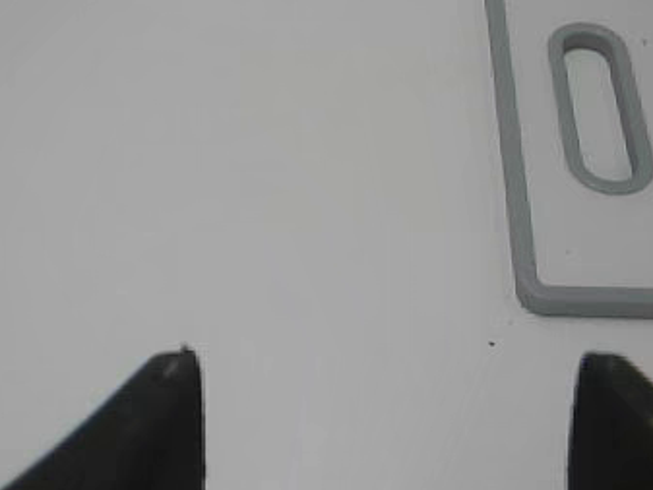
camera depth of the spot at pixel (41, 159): 44 centimetres.
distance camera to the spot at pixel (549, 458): 35 centimetres.
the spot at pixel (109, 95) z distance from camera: 46 centimetres.
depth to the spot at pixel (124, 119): 45 centimetres.
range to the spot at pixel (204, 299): 40 centimetres.
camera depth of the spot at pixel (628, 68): 46 centimetres.
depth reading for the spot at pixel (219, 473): 35 centimetres.
